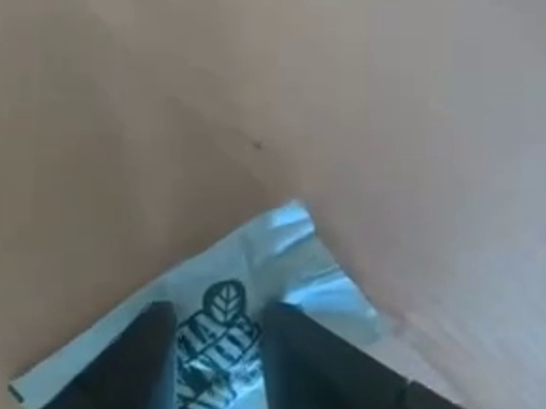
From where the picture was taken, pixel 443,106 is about 99 millimetres away.
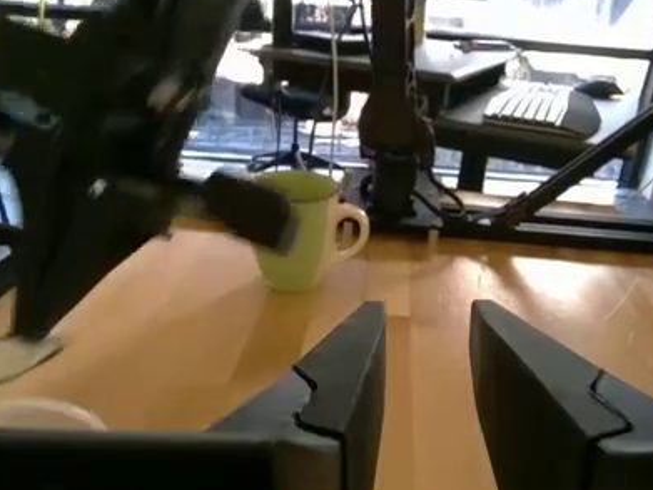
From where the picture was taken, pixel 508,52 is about 1405 millimetres away.
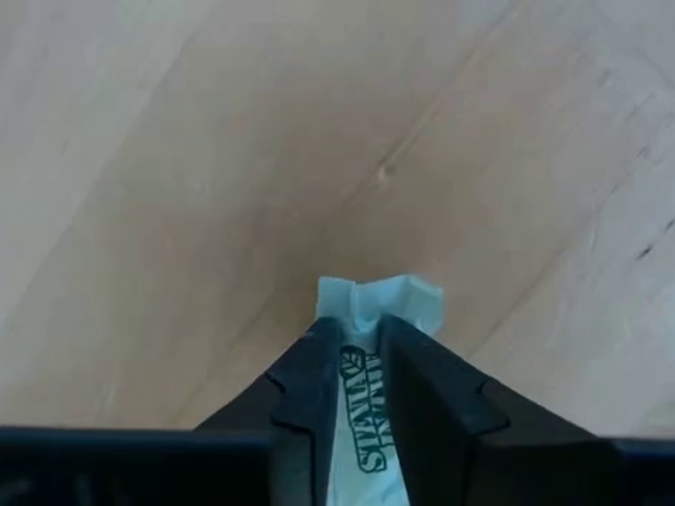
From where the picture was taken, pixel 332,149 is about 91 millimetres away.
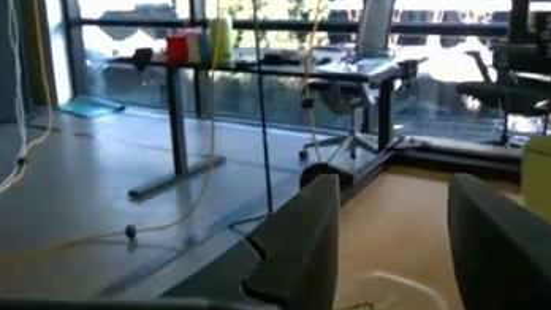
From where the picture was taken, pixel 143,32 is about 4281 millimetres away.
